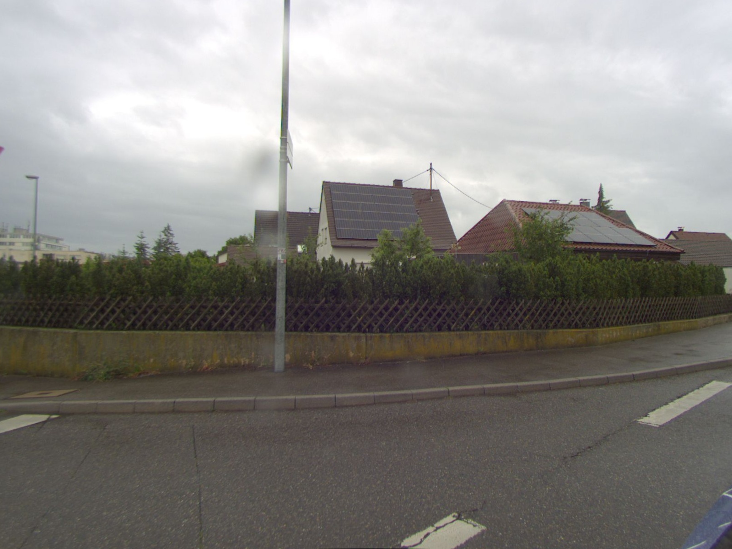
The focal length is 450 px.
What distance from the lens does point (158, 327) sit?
26.1 feet

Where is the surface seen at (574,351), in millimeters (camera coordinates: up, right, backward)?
(-1400, 3933, -8521)

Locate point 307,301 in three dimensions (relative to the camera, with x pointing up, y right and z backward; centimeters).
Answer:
(-47, -104, -817)

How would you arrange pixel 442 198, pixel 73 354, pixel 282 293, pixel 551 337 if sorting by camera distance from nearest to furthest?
pixel 282 293
pixel 73 354
pixel 551 337
pixel 442 198

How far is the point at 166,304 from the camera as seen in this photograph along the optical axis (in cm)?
790

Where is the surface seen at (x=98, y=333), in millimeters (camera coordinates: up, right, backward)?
(-970, -4580, -7857)

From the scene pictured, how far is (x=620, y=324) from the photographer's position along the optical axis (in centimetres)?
982

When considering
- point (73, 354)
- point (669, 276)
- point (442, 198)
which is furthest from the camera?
point (442, 198)

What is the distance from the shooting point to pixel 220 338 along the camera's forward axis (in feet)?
25.6

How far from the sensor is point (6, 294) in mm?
8902

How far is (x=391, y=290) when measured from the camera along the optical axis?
819cm

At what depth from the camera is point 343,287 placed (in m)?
8.18

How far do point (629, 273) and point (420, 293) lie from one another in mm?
5705

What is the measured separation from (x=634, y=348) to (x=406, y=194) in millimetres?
26970

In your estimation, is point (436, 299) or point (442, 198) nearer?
point (436, 299)

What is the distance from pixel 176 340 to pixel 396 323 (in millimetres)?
3811

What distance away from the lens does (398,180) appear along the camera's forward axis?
116 ft

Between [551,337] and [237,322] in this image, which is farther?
[551,337]

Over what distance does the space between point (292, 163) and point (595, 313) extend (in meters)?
6.79

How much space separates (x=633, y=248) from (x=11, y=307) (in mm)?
20437

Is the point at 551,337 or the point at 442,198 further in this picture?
the point at 442,198

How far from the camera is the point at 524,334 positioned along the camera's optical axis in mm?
8692

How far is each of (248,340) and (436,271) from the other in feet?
11.5
